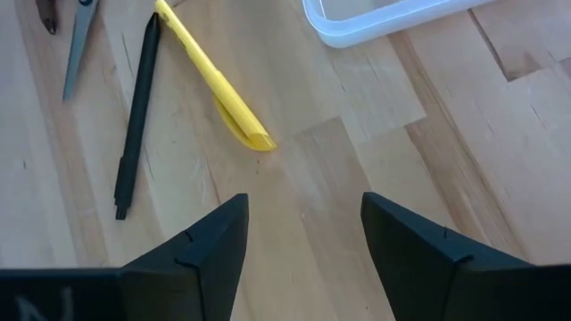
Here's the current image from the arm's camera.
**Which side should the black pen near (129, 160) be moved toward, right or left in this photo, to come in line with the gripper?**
Right.

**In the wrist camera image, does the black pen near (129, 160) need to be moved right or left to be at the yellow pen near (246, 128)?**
Right.

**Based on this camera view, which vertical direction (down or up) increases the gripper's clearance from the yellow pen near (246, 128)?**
Down.

